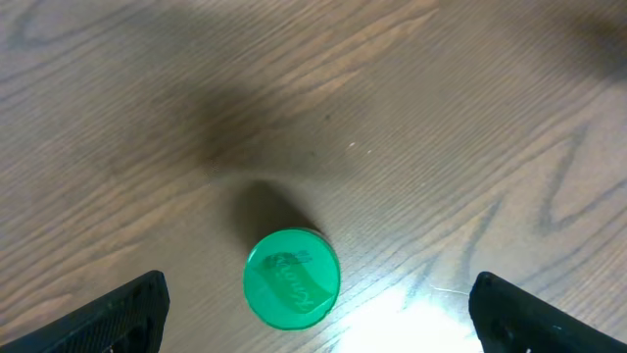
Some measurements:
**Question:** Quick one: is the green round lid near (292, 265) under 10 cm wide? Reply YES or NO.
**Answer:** YES

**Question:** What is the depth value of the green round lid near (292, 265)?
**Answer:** Maybe 209 mm.

